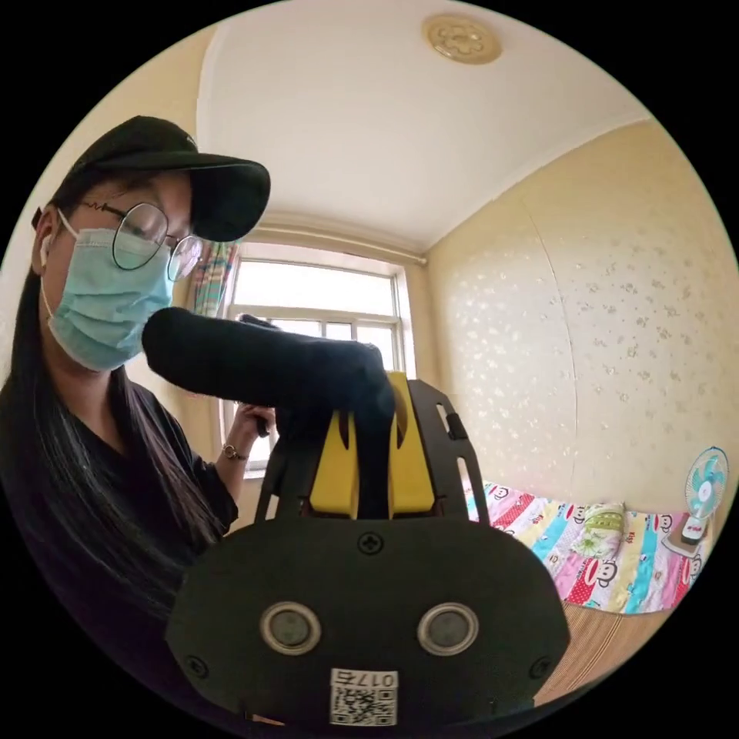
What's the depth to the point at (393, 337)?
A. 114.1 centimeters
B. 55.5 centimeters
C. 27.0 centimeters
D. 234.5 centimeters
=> D. 234.5 centimeters
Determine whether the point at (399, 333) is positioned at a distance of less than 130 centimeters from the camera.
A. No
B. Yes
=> A. No
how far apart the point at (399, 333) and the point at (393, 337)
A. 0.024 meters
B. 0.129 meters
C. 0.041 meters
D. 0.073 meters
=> D. 0.073 meters
